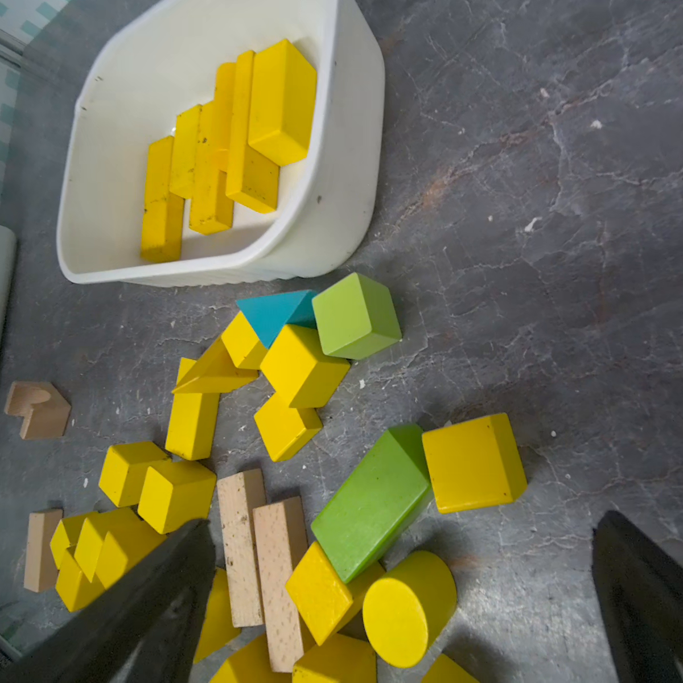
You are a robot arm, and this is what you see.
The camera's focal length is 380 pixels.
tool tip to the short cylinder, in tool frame Right: 0.003 m, down: 0.071 m and forward: 0.026 m
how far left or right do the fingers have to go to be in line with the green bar Left: 0.012 m
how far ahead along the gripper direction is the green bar About 0.054 m
